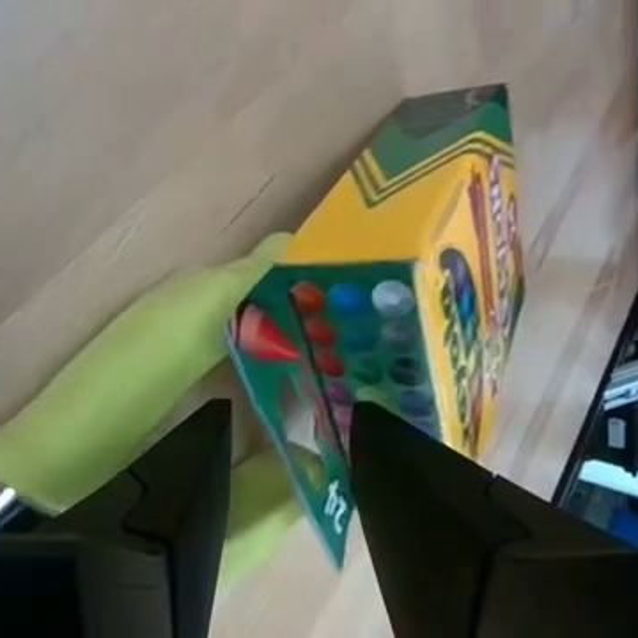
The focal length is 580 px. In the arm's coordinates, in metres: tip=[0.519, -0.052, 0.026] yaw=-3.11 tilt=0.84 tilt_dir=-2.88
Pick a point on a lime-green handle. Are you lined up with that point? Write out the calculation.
Lime-green handle: at (123, 383)
Spot straight below the gripper: (271, 420)
Gap right in the image ~ -0.027 m
Gap up in the image ~ 0.011 m
Image right, in the arm's axes = (cos(yaw), sin(yaw)) = (cos(-3.11), sin(-3.11)) = (-1.000, -0.032)
Image up, in the arm's axes = (-sin(yaw), cos(yaw)) = (0.032, -1.000)
Move = gap right * image right + gap up * image up = -0.027 * (-1.000, -0.032) + 0.011 * (0.032, -1.000) = (0.027, -0.010) m
Goal = tip + move = (0.519, -0.052) + (0.027, -0.010) = (0.546, -0.062) m
Length of the move = sqrt(0.027**2 + (-0.010)**2) = 0.029 m
Lined up (within 0.02 m)? 0.029 >= 0.02, so no
